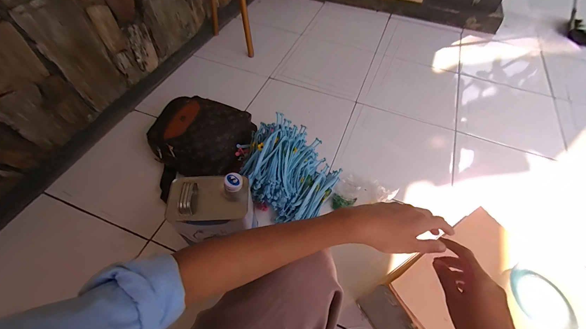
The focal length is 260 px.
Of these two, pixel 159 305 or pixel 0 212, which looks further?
pixel 0 212

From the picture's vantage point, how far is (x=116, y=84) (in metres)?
0.894

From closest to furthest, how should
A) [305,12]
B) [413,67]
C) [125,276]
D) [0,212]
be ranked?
1. [125,276]
2. [0,212]
3. [413,67]
4. [305,12]

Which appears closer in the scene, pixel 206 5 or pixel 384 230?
pixel 384 230

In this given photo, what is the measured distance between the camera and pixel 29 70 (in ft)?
2.140

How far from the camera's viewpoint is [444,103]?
1.074 metres

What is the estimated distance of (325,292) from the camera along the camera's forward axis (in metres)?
0.313

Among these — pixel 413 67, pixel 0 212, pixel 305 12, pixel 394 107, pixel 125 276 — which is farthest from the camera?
pixel 305 12

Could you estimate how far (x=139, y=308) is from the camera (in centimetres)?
22.0

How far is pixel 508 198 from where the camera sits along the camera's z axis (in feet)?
2.742

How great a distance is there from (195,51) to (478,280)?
1.232 metres

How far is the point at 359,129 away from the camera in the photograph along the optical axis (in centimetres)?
96.1

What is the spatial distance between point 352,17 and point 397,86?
58.6 centimetres

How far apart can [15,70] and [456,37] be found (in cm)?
170.2

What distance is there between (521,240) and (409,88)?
25.94 inches

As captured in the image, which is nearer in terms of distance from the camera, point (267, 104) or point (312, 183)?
point (312, 183)

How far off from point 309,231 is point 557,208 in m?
0.970

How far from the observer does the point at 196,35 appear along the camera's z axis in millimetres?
1151

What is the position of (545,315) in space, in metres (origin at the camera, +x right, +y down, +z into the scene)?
(0.415, 0.248, 0.428)

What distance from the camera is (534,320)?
422 millimetres

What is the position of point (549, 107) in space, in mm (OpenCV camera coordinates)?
(1047, -232, 1071)

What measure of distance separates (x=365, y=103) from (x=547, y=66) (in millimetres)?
950

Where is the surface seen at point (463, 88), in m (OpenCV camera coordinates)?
(0.730, -0.324, 1.125)
